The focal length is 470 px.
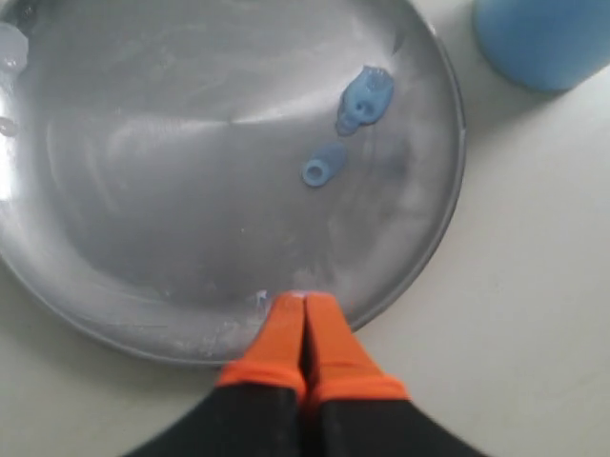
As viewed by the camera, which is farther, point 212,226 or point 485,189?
point 485,189

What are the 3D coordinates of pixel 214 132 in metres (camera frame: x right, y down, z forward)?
(-0.048, -0.041, 0.258)

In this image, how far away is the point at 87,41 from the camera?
0.851 feet

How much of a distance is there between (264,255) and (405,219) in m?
0.08

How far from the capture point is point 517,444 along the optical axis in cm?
24.1

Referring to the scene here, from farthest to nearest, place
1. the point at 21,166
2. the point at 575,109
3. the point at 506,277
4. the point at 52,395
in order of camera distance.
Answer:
the point at 575,109 > the point at 506,277 > the point at 21,166 > the point at 52,395

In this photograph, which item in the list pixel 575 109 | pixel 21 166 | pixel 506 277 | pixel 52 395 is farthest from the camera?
pixel 575 109

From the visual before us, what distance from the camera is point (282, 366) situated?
8.2 cm

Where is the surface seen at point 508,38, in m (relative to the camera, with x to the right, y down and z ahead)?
(0.115, -0.095, 0.266)

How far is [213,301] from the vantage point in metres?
0.24

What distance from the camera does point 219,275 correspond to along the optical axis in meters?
0.24

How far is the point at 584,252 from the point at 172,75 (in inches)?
9.95

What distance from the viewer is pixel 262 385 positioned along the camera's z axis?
0.08 metres

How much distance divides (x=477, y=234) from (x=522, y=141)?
2.58 inches

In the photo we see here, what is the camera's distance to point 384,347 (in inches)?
9.55

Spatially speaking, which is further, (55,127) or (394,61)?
(394,61)

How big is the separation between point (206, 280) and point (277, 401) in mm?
173

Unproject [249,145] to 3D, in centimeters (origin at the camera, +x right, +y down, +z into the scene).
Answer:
(-3.0, -3.4, 25.9)

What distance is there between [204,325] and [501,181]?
183 mm

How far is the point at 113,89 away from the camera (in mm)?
256

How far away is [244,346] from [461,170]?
146 millimetres

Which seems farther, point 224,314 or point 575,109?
point 575,109

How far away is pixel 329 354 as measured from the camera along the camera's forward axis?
3.44 inches
